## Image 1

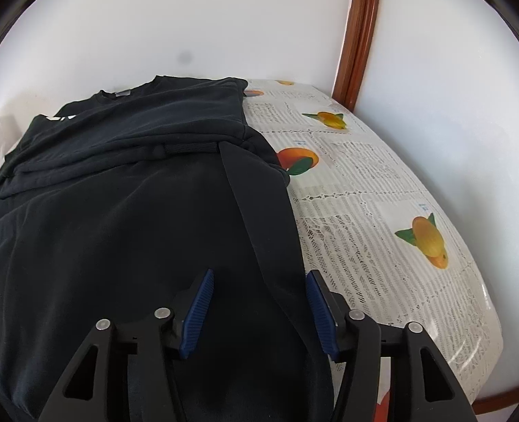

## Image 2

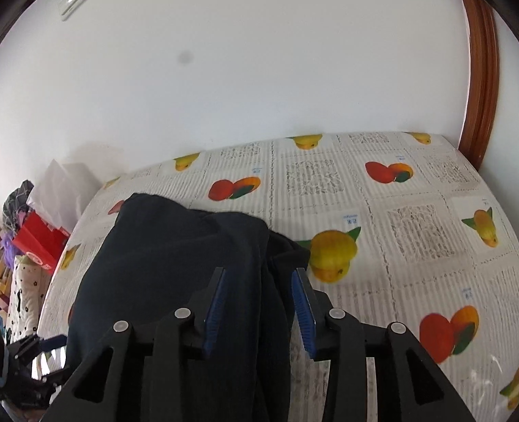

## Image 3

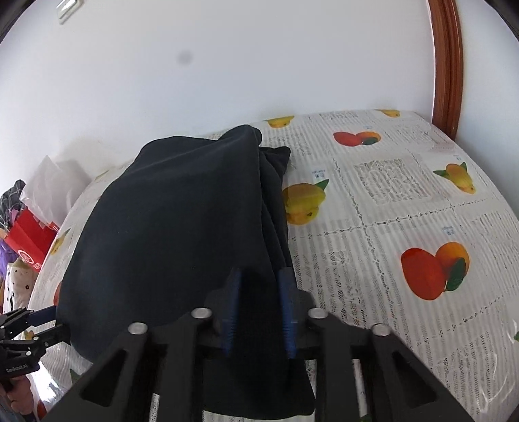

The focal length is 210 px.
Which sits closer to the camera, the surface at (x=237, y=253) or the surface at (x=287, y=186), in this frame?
The surface at (x=237, y=253)
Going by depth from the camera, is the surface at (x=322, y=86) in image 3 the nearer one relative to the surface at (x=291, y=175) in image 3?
No
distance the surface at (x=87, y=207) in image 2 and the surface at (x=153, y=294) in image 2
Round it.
45cm
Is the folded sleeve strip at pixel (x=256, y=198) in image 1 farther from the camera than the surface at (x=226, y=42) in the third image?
No
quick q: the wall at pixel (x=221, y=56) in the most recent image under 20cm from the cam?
No
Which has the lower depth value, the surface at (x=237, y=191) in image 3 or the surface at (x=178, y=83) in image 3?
The surface at (x=237, y=191) in image 3
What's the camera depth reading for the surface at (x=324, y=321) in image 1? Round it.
8cm
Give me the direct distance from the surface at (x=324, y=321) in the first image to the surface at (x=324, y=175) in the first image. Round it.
16cm
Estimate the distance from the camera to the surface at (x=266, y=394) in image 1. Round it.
8cm
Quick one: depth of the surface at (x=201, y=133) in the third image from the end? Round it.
19cm
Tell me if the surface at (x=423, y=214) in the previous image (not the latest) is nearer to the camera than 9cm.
No
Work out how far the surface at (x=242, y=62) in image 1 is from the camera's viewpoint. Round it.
42cm
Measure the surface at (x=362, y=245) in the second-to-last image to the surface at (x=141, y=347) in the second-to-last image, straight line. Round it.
21cm
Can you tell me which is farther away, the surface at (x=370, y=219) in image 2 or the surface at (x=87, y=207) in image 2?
The surface at (x=87, y=207) in image 2
